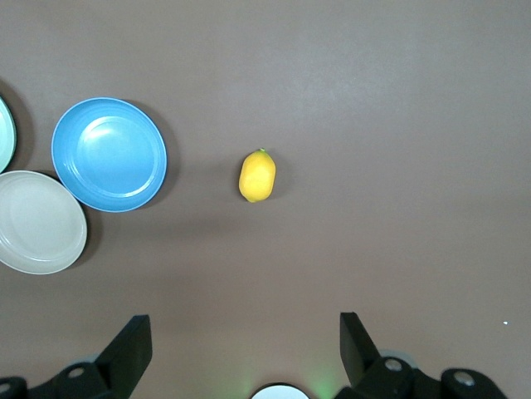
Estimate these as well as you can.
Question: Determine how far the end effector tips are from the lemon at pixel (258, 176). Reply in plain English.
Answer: That's about 35.6cm.

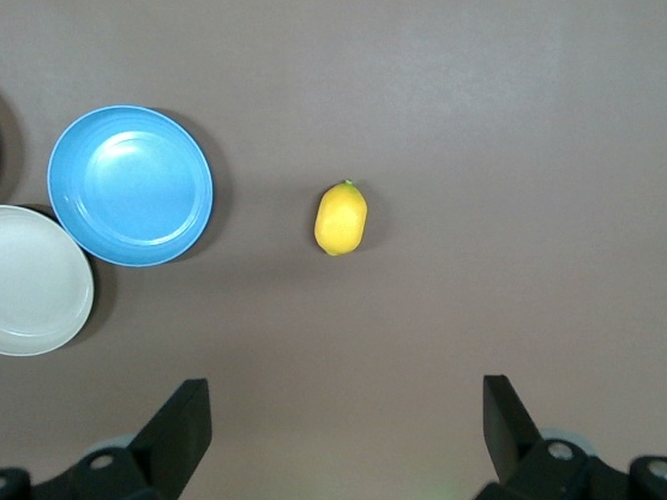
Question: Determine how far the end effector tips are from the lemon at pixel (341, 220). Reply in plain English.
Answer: That's about 36.1cm.

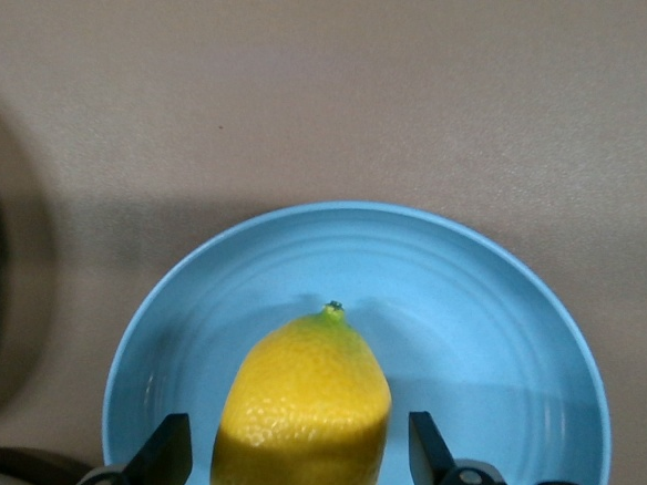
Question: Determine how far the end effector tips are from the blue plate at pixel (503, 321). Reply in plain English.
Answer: That's about 8.9cm.

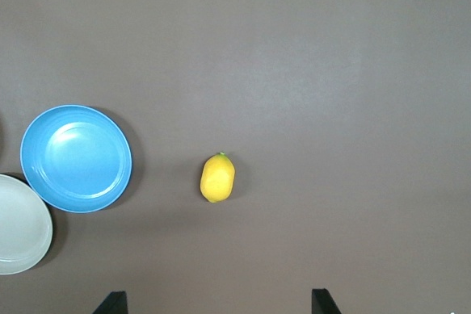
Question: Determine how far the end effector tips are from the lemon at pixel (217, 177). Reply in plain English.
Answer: That's about 36.9cm.

